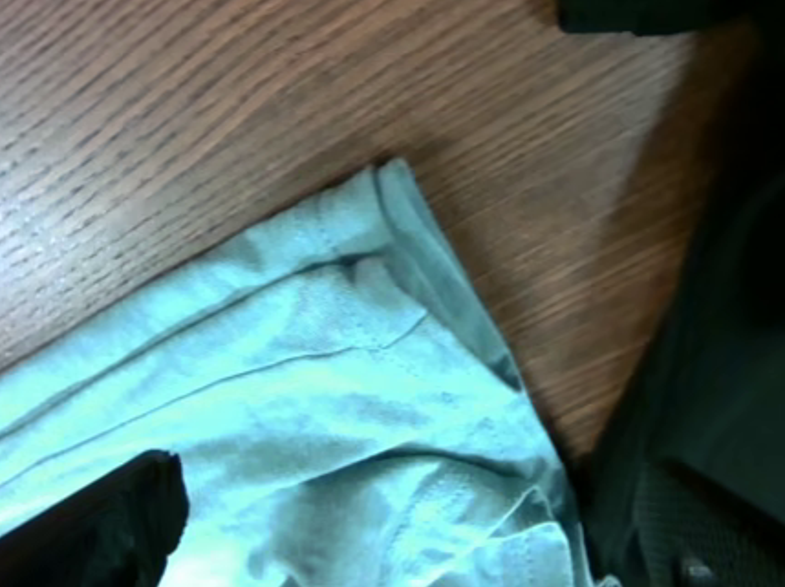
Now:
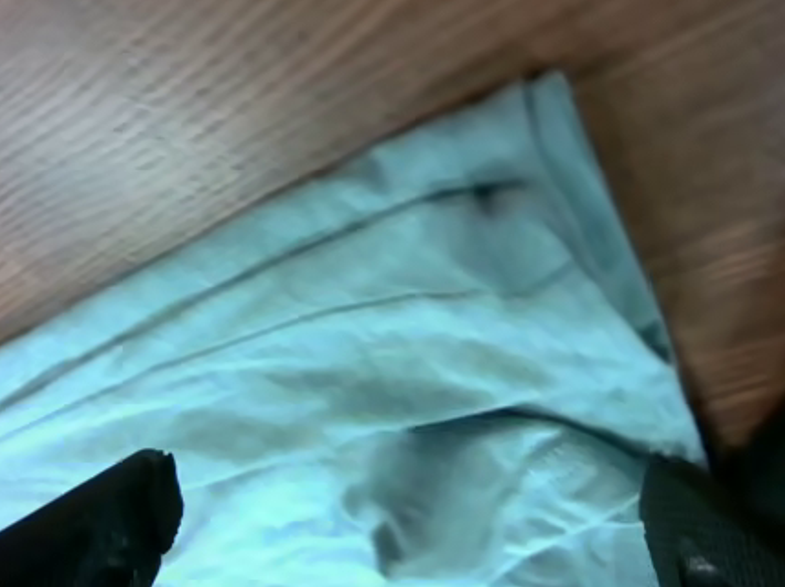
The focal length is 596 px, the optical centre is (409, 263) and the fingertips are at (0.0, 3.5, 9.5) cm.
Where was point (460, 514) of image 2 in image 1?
[359, 556]
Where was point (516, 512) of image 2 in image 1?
[410, 546]
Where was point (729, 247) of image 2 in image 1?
[553, 288]
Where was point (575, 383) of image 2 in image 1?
[446, 418]
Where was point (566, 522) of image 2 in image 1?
[455, 546]
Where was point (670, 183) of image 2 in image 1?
[500, 241]
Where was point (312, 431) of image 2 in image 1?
[210, 500]
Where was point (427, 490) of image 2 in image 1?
[326, 538]
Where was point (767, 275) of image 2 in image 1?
[585, 307]
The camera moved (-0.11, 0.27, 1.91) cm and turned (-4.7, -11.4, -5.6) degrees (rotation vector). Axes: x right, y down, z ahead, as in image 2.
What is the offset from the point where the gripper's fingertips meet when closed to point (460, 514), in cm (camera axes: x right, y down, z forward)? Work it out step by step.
Match in image 1: (359, 556)
Lens distortion: small
With the camera's turn undone = (359, 556) rotated by (4.7, 11.4, 5.6) degrees = (452, 497)
Disparity in y = 497 - 514 = -17 px
Pixels from centre = 497 - 263 = 234 px
Depth = (focal length * move down - pixels from centre * move ahead) / disparity = (596 * 0.27 - 234 * 1.91) / (-17) = (160.92 - 446.94) / (-17) = -286.02 / (-17) = 16.8 cm
Right of the camera = (x - centre x) * depth / focal length = (460 - 409) * 16.8 / 596 = 1.4 cm
Down from the camera = (y - centre y) * depth / focal length = (514 - 263) * 16.8 / 596 = 7.1 cm
Offset = (right, down, depth) - fingertips = (1.4, 7.1, 16.8) - (0.0, 3.5, 9.5) = (1.4, 3.6, 7.3) cm
Would closing now pinch that exact spot? no
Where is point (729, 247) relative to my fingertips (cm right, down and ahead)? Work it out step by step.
Match in image 1: (553, 288)
Lens distortion: small
With the camera's turn undone = (553, 288) rotated by (4.7, 11.4, 5.6) degrees = (685, 260)
Disparity in x = 685 - 729 = -44 px
Pixels from centre = 685 - 409 = 276 px
Depth = (focal length * move right - pixels from centre * move ahead) / disparity = (596 * (-0.11) - 276 * 1.91) / (-44) = (-65.56 - 527.16) / (-44) = -592.72 / (-44) = 13.5 cm
Right of the camera = (x - centre x) * depth / focal length = (729 - 409) * 13.5 / 596 = 7.2 cm
Down from the camera = (y - centre y) * depth / focal length = (247 - 263) * 13.5 / 596 = -0.4 cm
Offset = (right, down, depth) - fingertips = (7.2, -0.4, 13.5) - (0.0, 3.5, 9.5) = (7.2, -3.9, 4.0) cm
Would closing now pinch that exact spot? no
